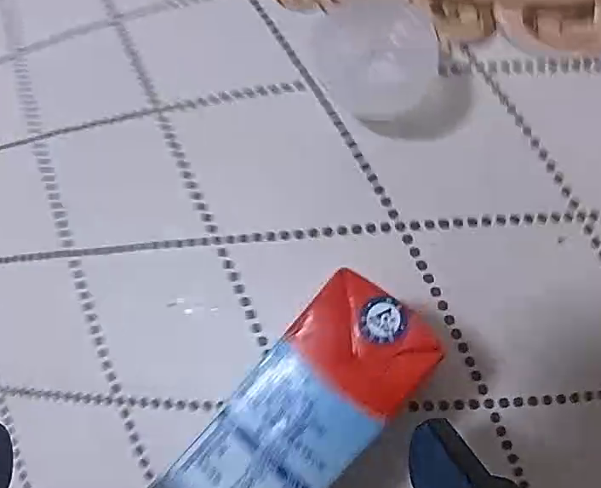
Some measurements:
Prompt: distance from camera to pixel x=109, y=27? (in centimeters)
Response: 20.0 cm.

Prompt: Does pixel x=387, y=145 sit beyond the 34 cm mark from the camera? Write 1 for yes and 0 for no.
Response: 0

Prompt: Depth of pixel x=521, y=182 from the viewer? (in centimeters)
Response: 14.7 cm.

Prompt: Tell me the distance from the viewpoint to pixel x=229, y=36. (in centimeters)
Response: 18.3 cm.

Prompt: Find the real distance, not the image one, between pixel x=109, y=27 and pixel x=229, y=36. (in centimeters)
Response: 5.9 cm.

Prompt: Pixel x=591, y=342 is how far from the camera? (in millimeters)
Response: 132 mm.

